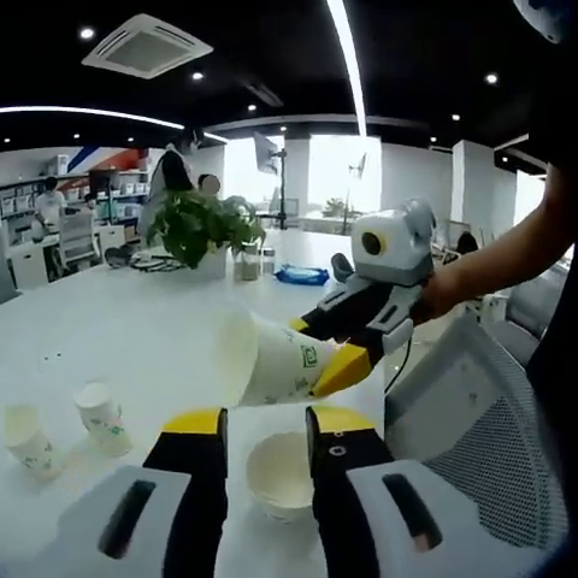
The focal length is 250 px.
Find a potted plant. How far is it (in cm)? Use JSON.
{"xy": [195, 225], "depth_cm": 72.6}
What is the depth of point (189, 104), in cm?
386.2
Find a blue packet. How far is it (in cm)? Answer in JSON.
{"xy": [298, 276], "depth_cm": 83.8}
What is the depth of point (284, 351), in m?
0.16
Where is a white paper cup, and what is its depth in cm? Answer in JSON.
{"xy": [271, 364], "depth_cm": 15.4}
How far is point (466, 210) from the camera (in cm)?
336.0
